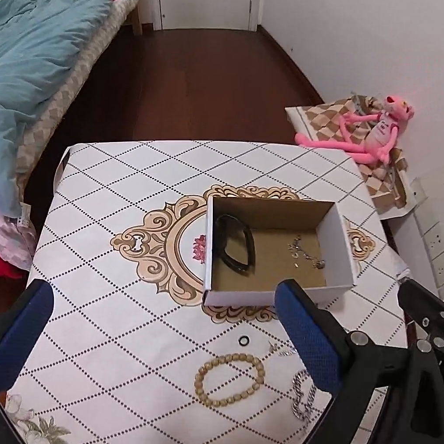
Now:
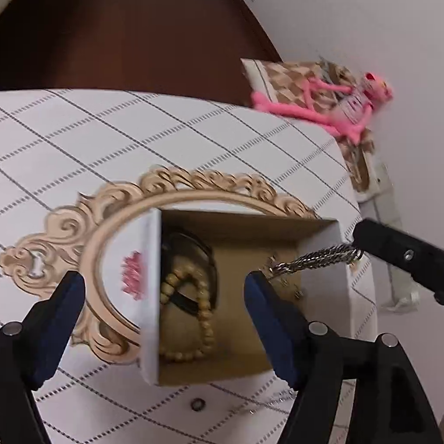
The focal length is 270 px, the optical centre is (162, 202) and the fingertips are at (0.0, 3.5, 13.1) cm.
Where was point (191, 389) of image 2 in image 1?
[239, 327]
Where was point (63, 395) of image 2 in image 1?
[146, 329]
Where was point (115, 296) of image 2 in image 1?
[188, 261]
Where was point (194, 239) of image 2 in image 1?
[237, 219]
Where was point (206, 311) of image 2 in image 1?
[247, 270]
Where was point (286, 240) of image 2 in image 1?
[307, 228]
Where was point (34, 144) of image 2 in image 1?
[133, 174]
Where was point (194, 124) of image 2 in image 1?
[238, 157]
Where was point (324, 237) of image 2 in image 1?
[331, 217]
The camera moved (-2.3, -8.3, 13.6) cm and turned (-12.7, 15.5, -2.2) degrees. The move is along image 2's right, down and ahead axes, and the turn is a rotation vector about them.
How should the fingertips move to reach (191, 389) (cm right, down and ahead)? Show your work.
Match in image 1: (239, 327)
Lens distortion: too large to triangulate
Depth by eye ≈ 19.9 cm
Right of the camera ≈ 2.6 cm
Down from the camera ≈ 16.8 cm
From the fingertips = (right, down, depth) − fingertips = (2.6, 16.8, 19.9) − (0.0, 3.5, 13.1) = (2.6, 13.3, 6.8) cm
Is that point where the fingertips would close? no
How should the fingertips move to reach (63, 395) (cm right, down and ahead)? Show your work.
Match in image 1: (146, 329)
Lens distortion: too large to triangulate
Depth by eye ≈ 17.7 cm
Right of the camera ≈ -8.6 cm
Down from the camera ≈ 16.8 cm
From the fingertips = (right, down, depth) − fingertips = (-8.6, 16.8, 17.7) − (0.0, 3.5, 13.1) = (-8.6, 13.3, 4.6) cm
Is that point where the fingertips would close? no
